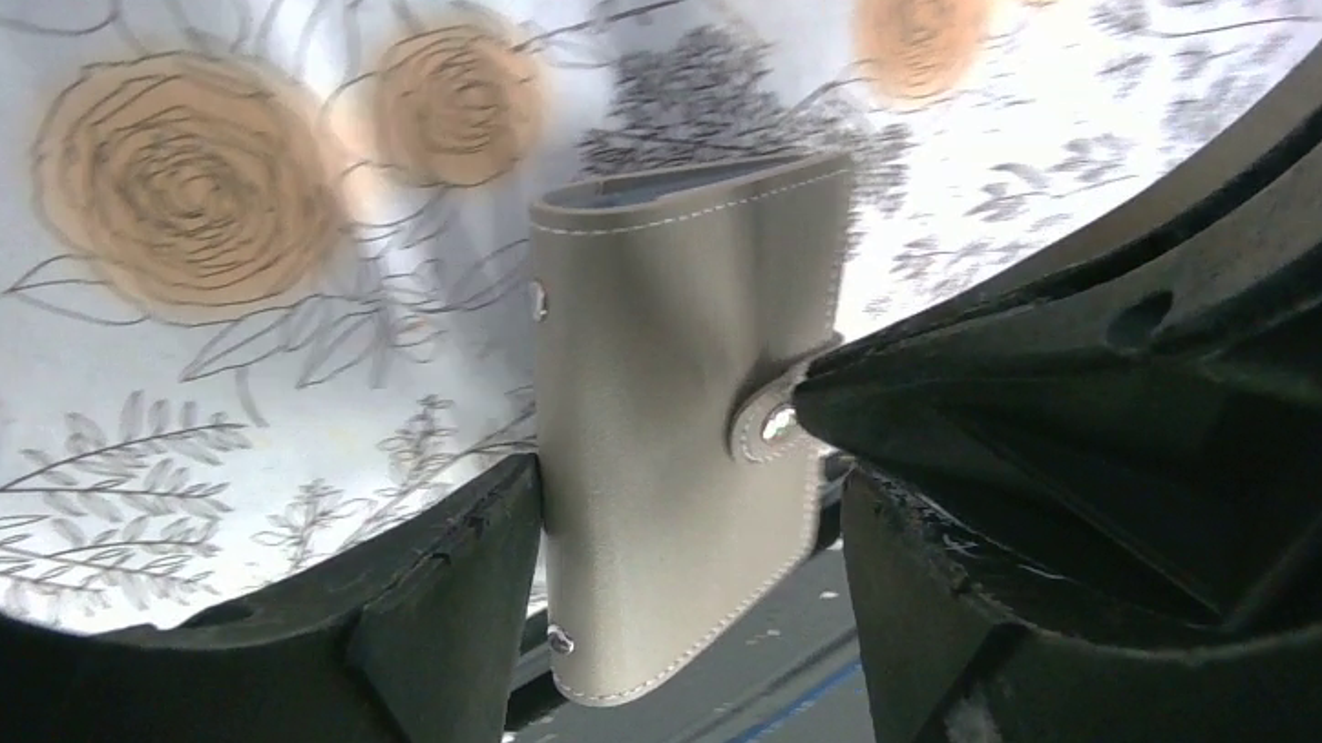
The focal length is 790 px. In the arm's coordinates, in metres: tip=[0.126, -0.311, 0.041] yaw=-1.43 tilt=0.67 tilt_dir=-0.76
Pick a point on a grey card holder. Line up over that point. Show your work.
Grey card holder: pixel (691, 252)
Going straight down, the gripper lands at: (681, 469)
Error right in the image ~ 0.001 m
Error up in the image ~ 0.043 m
Image right, in the arm's axes = (cos(yaw), sin(yaw)) = (cos(-1.43), sin(-1.43)) = (0.140, -0.990)
Image up, in the arm's axes = (-sin(yaw), cos(yaw)) = (0.990, 0.140)
Move = error right * image right + error up * image up = 0.001 * (0.140, -0.990) + 0.043 * (0.990, 0.140) = (0.043, 0.005) m
Target = tip + move = (0.126, -0.311) + (0.043, 0.005) = (0.169, -0.306) m
Distance to move = sqrt(0.043**2 + 0.005**2) = 0.043 m
Lined up already (within 0.02 m)? 0.043 >= 0.02, so no
